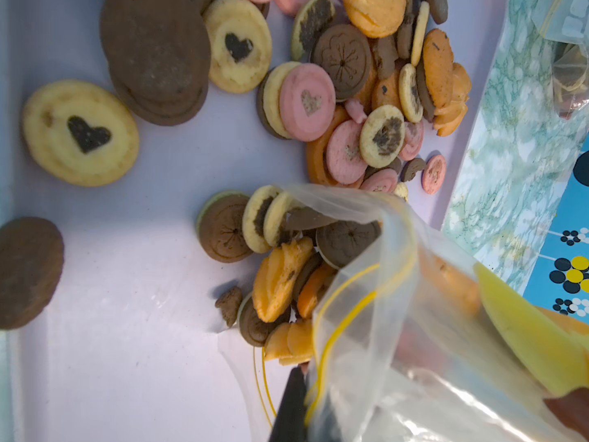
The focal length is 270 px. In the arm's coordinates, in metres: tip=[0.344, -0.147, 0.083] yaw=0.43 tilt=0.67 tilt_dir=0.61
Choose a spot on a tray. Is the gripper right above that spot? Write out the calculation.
Tray: pixel (129, 407)
Going straight down, the gripper lands at: (223, 295)
Gap right in the image ≈ -0.050 m
Gap up in the image ≈ -0.043 m
Image right, in the arm's axes = (cos(yaw), sin(yaw)) = (cos(0.43), sin(0.43)) = (0.909, 0.417)
Image up, in the arm's axes = (-sin(yaw), cos(yaw)) = (-0.417, 0.909)
Move = gap right * image right + gap up * image up = -0.050 * (0.909, 0.417) + (-0.043) * (-0.417, 0.909) = (-0.028, -0.060) m
Goal = tip + move = (0.344, -0.147) + (-0.028, -0.060) = (0.316, -0.207) m
Distance to move = sqrt((-0.028)^2 + (-0.060)^2) = 0.066 m
Lined up (within 0.02 m)? 0.066 >= 0.02, so no
